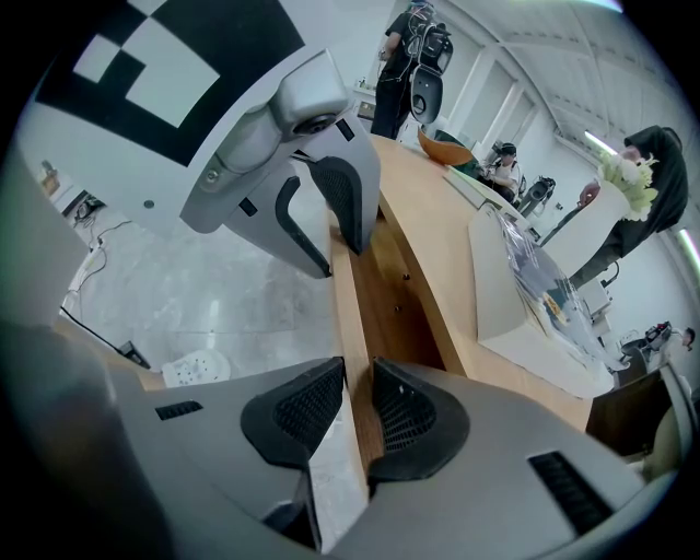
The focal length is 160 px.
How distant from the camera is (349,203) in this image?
116 millimetres

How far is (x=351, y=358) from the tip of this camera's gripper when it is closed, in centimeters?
0.4

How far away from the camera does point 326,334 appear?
1.667ft

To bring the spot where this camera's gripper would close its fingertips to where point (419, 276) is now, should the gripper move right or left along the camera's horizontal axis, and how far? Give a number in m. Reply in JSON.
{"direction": "right", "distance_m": 0.054}

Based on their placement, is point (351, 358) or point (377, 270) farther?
point (377, 270)

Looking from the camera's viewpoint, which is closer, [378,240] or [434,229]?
[434,229]

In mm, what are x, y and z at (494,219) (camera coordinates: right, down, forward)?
(143, -62, 136)

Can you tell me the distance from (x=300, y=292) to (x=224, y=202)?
0.527 metres

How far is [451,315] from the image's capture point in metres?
0.100

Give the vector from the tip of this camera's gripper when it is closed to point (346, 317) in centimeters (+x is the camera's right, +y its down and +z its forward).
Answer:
(-0.1, -2.5, 1.3)

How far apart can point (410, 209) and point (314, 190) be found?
998mm

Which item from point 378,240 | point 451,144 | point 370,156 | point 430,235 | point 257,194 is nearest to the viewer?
point 257,194

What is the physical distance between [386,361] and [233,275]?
642 millimetres

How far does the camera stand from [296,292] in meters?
0.560

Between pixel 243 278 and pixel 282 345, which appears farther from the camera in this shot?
pixel 243 278

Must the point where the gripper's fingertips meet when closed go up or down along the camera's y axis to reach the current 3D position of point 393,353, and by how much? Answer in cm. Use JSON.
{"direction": "down", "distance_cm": 2.7}

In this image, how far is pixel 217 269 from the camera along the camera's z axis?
20.31 inches

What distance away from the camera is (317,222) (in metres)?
0.802

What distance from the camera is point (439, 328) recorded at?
0.101 metres

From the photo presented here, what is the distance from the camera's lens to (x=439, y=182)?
1.002 ft

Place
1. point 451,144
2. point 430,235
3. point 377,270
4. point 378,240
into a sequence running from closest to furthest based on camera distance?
1. point 430,235
2. point 377,270
3. point 378,240
4. point 451,144

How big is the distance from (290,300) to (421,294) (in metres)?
0.507

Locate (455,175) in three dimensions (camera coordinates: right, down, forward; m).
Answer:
(0.234, -0.247, 0.321)

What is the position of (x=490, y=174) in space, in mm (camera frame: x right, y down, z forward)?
(1805, -1421, 1647)

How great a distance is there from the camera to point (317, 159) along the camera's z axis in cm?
7.7

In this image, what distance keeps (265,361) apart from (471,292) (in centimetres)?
51.4

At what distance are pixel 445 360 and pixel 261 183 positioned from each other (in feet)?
0.485
